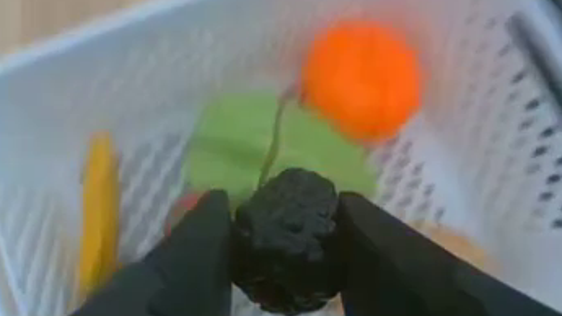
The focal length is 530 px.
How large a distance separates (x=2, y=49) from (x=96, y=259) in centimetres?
11.0

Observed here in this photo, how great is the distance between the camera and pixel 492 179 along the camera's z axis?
0.238 meters

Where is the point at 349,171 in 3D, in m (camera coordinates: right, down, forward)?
(0.027, 0.005, 0.219)

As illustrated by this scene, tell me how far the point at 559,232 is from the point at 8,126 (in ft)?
0.670

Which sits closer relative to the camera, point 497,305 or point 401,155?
point 497,305

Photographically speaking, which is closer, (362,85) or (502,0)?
(502,0)

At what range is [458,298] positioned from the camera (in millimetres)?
66

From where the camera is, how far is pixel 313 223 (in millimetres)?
101

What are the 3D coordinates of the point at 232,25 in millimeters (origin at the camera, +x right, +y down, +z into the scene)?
(-18, -49, 191)

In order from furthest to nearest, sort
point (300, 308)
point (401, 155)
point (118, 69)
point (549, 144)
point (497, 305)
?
1. point (401, 155)
2. point (549, 144)
3. point (118, 69)
4. point (300, 308)
5. point (497, 305)

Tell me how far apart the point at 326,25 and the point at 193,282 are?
0.175 meters

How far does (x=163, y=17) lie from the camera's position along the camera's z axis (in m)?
0.165

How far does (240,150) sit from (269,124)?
0.050 ft

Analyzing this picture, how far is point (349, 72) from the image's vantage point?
0.710 ft

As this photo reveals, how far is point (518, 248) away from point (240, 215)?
6.68 inches

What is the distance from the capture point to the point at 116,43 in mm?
166

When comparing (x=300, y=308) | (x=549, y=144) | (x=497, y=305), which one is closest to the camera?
(x=497, y=305)

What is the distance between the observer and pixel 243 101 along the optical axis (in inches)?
8.14

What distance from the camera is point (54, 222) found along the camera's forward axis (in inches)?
7.95

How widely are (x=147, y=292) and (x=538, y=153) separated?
18.6cm

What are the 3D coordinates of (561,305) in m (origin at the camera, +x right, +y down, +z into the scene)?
(0.097, 0.051, 0.199)

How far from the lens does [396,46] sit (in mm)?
223

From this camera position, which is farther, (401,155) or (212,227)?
(401,155)
